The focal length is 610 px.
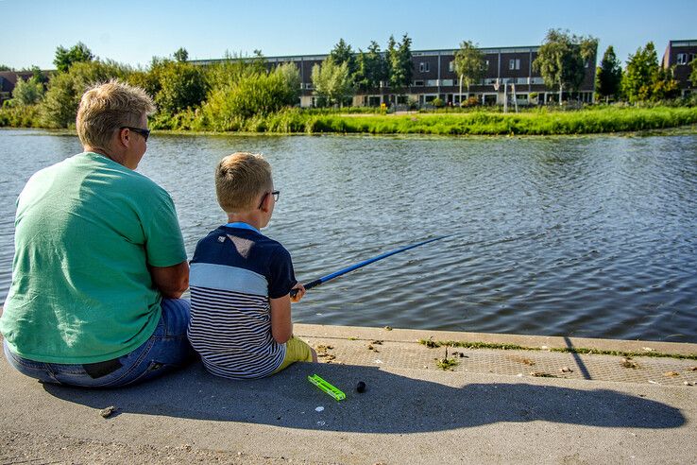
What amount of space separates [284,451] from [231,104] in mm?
36646

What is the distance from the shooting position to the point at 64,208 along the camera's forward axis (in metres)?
2.32

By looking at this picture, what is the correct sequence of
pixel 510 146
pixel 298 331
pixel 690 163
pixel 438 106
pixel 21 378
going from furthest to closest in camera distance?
pixel 438 106, pixel 510 146, pixel 690 163, pixel 298 331, pixel 21 378

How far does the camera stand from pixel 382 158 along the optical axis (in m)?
20.5

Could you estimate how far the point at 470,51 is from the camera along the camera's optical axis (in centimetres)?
5897

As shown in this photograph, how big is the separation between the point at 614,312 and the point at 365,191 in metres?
7.92

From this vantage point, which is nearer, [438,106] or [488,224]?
[488,224]

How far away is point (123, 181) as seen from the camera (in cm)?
237

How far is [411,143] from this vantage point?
27.3 meters

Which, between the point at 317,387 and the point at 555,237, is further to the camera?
the point at 555,237

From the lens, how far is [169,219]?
2.47 m

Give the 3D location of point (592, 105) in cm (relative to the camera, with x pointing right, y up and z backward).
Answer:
(1987, 1034, -4984)

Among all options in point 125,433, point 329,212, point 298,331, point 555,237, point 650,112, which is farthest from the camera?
point 650,112

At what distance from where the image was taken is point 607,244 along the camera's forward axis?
8.14m

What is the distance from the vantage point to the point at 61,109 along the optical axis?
1781 inches

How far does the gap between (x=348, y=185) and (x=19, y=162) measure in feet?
38.3

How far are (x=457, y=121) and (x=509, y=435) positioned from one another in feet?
106

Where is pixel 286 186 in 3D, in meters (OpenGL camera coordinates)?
(-1.39, 1.03, -13.80)

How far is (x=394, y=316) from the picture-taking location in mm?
5512

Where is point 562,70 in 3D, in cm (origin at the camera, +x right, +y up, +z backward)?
(1883, 1425, -5391)

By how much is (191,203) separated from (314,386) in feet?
30.2

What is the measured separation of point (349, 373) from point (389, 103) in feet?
226

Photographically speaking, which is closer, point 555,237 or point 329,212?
point 555,237
